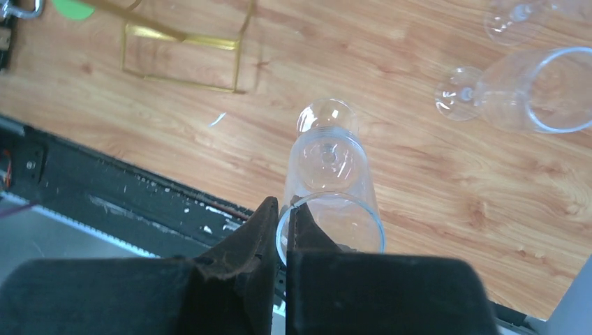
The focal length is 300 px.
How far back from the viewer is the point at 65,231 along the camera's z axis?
0.500 metres

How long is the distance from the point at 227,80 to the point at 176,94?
3.07 inches

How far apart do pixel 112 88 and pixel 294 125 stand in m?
0.275

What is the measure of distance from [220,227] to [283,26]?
30.4cm

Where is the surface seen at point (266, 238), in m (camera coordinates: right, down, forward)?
(-0.008, 0.023, 0.093)

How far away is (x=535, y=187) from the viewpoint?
1.289 feet

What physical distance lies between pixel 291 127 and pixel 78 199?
1.206 feet

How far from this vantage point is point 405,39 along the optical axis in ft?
1.227

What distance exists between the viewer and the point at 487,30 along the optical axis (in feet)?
1.181

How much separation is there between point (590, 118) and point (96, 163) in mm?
580

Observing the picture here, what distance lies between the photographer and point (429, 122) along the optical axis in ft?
1.286

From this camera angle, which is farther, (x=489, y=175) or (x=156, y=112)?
(x=156, y=112)

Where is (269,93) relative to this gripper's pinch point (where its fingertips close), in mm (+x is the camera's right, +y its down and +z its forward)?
(-26, -117, 261)

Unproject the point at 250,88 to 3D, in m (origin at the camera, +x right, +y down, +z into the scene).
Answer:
(-0.059, -0.106, 0.412)

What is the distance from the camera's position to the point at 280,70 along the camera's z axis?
0.401 m

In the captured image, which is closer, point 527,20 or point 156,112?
point 527,20

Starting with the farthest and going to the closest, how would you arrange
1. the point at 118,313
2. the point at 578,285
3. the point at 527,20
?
the point at 578,285 → the point at 527,20 → the point at 118,313

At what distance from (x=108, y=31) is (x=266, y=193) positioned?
0.321m

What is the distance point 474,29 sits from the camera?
36.2 centimetres

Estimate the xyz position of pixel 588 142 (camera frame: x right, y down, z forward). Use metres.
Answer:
(0.371, -0.029, 0.373)

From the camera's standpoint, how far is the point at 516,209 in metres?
0.402

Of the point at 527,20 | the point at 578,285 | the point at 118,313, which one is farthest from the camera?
the point at 578,285

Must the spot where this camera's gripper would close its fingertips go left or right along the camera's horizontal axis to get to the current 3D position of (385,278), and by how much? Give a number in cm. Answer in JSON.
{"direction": "right", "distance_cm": 1.6}

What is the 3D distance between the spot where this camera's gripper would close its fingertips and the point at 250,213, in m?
0.315

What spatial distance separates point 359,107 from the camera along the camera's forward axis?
0.399 m

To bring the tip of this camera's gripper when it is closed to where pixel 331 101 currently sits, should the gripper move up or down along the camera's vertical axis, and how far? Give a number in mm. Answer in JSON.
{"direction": "up", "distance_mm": 104}
